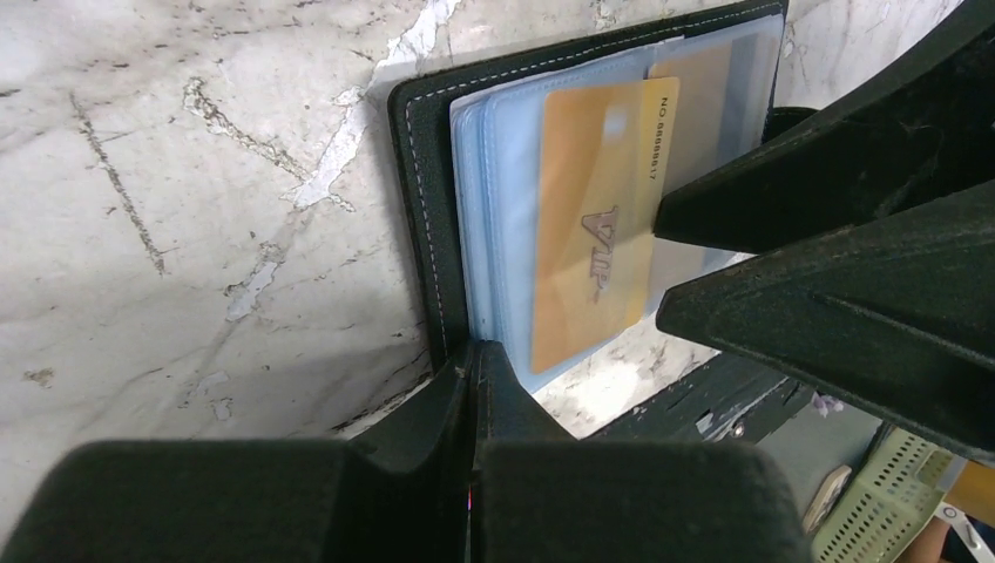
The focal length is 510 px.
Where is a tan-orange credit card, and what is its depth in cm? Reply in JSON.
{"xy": [606, 123], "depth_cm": 13.8}
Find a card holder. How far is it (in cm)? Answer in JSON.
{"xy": [422, 96], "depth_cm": 10.7}
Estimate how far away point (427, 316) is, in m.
0.14
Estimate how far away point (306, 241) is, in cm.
11.0
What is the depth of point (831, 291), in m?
0.11
